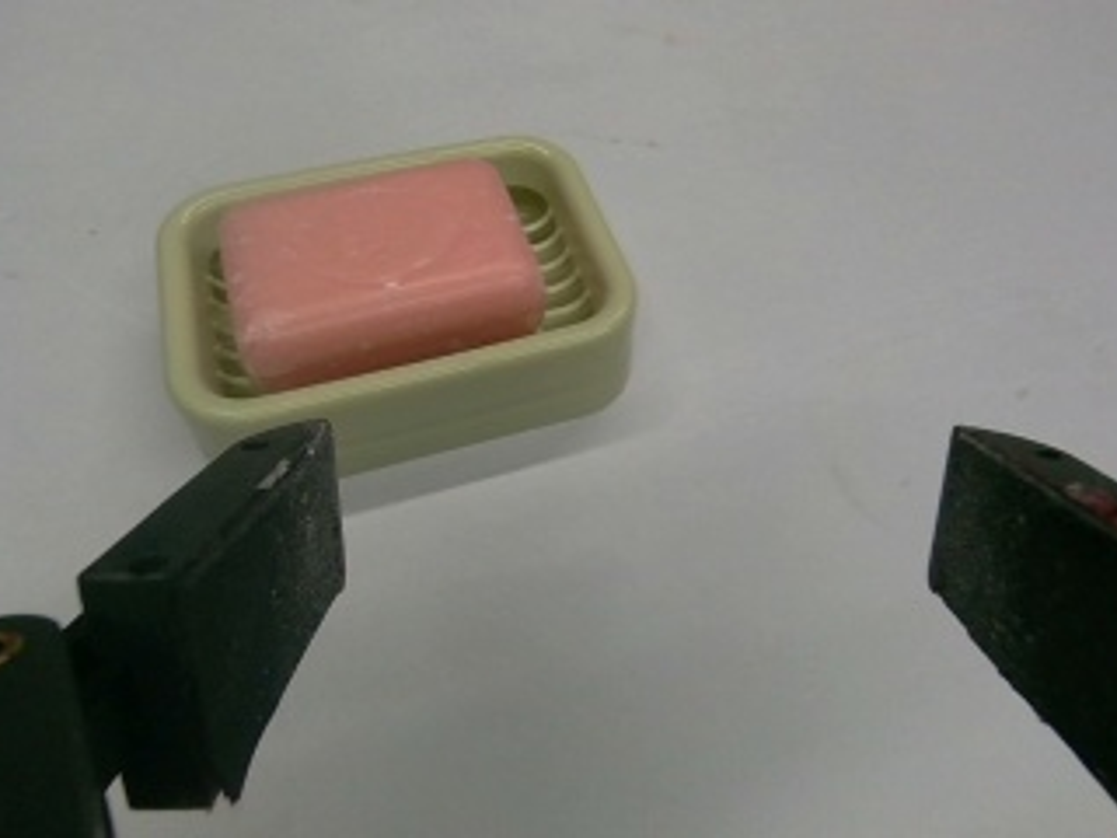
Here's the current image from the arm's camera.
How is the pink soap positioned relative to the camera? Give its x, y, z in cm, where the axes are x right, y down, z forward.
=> -4.5, -3.8, 18.7
